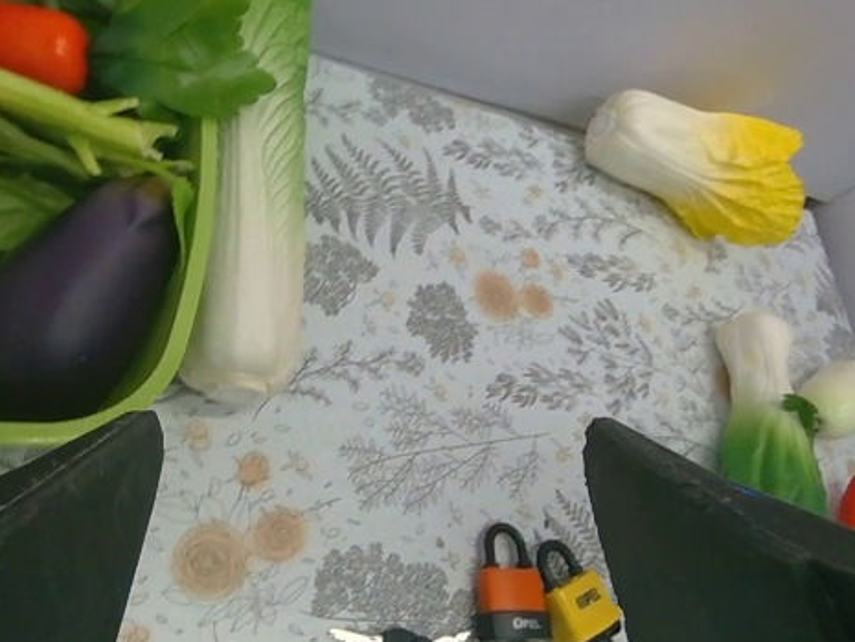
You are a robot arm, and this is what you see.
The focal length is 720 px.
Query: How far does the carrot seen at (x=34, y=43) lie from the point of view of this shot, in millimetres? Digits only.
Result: 349
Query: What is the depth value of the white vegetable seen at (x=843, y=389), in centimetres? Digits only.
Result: 64.8
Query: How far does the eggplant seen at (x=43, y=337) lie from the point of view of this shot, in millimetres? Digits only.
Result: 310
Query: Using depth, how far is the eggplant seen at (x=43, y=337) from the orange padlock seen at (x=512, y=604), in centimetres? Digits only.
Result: 30.0
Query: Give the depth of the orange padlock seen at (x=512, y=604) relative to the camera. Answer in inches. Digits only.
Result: 16.9
